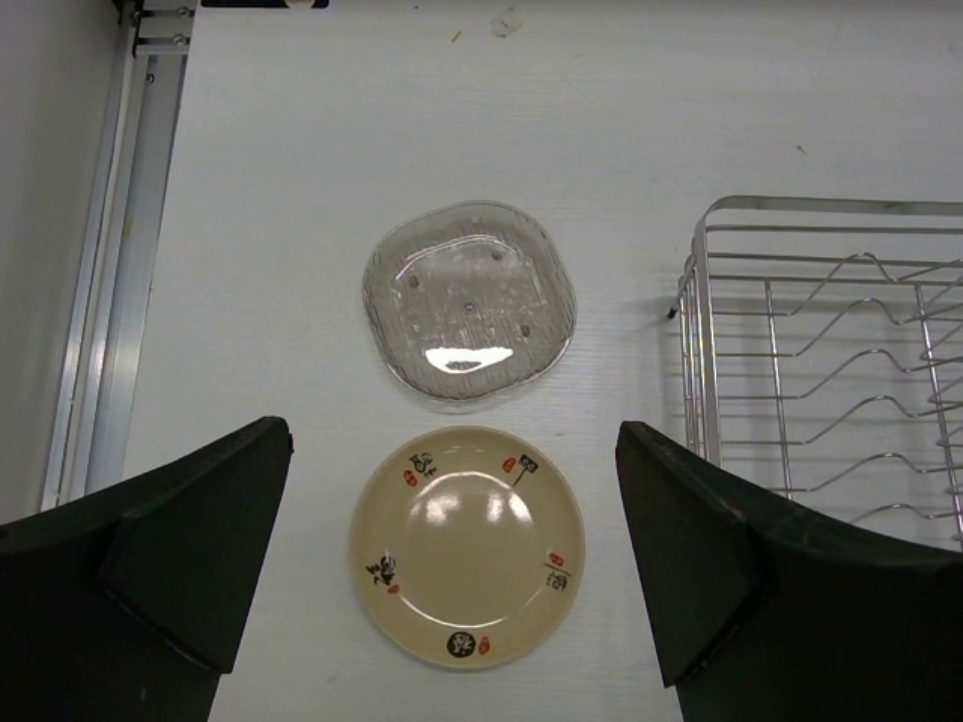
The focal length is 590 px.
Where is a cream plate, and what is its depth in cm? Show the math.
Pixel: (467, 527)
Opposite edges: (467, 427), (467, 668)
Span in pixels = 668 - 427 = 241 px
Real span ~ 15.2 cm
Distance = focal length * real span / span in pixels = 590 * 15.2 / 241 = 37.2 cm
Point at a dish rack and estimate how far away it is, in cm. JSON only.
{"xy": [817, 309], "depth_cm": 43.9}
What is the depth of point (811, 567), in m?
0.063
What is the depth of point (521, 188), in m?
0.461
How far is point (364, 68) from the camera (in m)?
0.488
